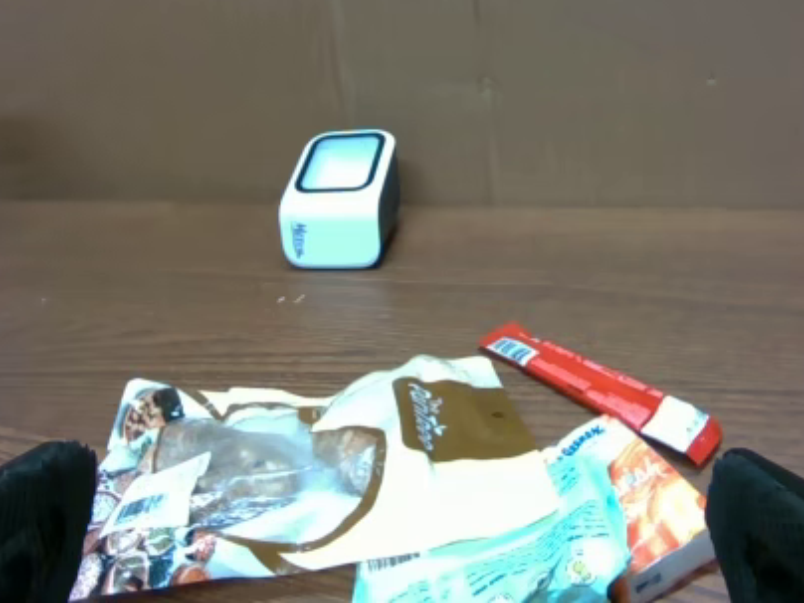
Q1. Is 10 centimetres more than the distance from the fingertips to the long red stick packet @ (653, 412)?
A1. no

Q2. Going 69 centimetres along the direction the fingers point: short of the barcode @ (508, 347) still?
A2. no

Q3. In the wrist view, how should the gripper be shifted to sit in line with the teal packet @ (556, 562)? A rough figure will do. Say it as you would aloud.
A3. six centimetres to the right; fourteen centimetres down

Q4. So is the barcode @ (508, 347) left of the fingers, or right of them?
A4. right

Q5. What is the forward (approach-axis) distance from the jaw tips to the teal packet @ (556, 562)? A rough figure will do. Say it as you would aloud.
A5. ten centimetres

